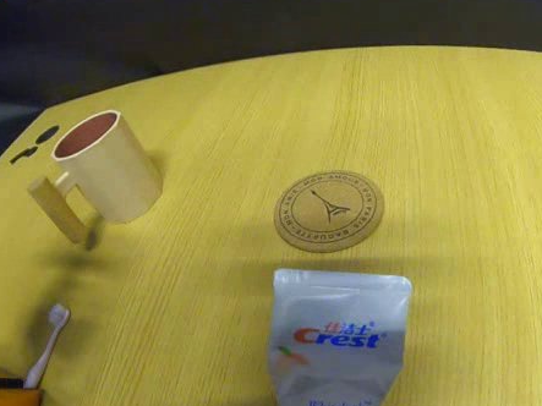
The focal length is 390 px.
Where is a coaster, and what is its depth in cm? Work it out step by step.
Location: (330, 210)
Opposite edges: (277, 212), (381, 212)
Span in the image = 381 - 277 = 104 px
True span: about 8.5 cm
Depth = focal length * true span / span in the image = 390 * 8.5 / 104 = 31.9 cm
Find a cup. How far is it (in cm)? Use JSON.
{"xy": [103, 168], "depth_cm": 29.8}
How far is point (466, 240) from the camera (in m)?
0.273
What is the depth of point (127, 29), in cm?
45.2
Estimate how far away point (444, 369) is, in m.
0.218
